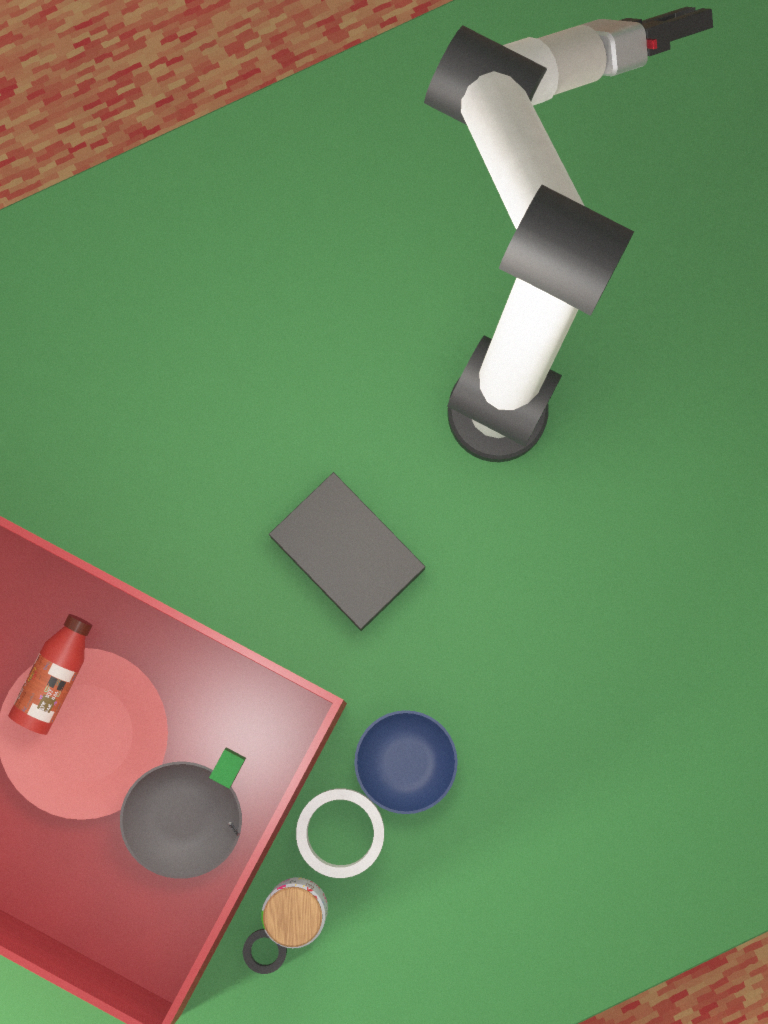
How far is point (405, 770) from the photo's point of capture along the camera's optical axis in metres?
2.496

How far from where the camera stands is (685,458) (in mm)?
2538

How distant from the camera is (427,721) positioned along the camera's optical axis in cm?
248.3

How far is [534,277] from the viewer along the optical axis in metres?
2.001

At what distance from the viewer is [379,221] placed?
2567 millimetres

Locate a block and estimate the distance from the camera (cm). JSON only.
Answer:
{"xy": [227, 767], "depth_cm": 241.9}

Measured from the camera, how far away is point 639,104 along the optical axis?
258.2 centimetres

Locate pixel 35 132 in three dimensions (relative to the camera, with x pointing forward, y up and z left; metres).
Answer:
(3.388, 0.590, 0.542)

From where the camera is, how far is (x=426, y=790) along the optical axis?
2488 millimetres

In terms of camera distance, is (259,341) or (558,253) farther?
(259,341)

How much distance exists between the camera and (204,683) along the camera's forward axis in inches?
98.74

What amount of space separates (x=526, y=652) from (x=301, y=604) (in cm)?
26.6

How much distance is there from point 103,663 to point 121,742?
9.3 centimetres

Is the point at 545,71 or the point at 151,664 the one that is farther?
the point at 151,664

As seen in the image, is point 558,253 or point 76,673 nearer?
point 558,253

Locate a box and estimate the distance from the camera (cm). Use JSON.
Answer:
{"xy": [347, 551], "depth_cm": 247.6}

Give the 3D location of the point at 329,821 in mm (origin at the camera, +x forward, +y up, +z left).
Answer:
(2494, -354, 62)

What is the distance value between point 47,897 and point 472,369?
775 mm

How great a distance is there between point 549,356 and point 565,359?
0.354 meters
